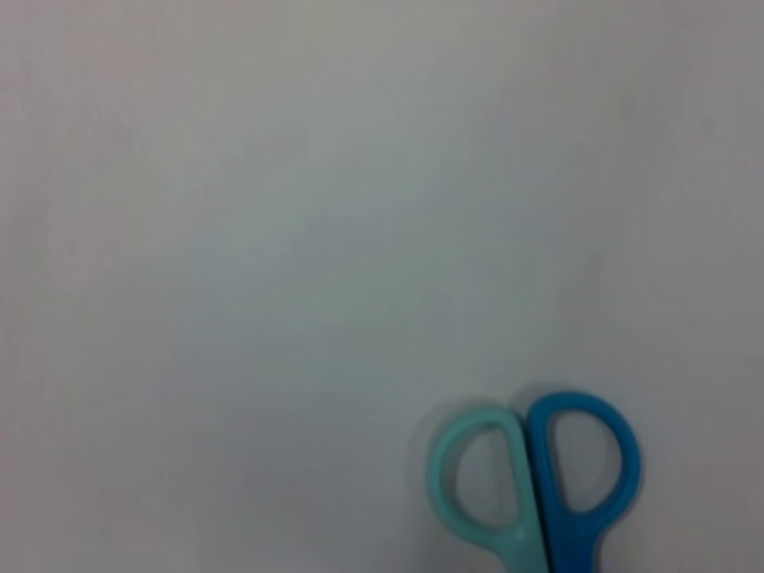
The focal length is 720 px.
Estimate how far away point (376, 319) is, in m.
0.189
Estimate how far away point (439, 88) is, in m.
0.189
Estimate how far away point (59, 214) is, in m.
0.194
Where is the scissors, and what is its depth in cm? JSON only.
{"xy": [574, 531], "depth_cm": 17.7}
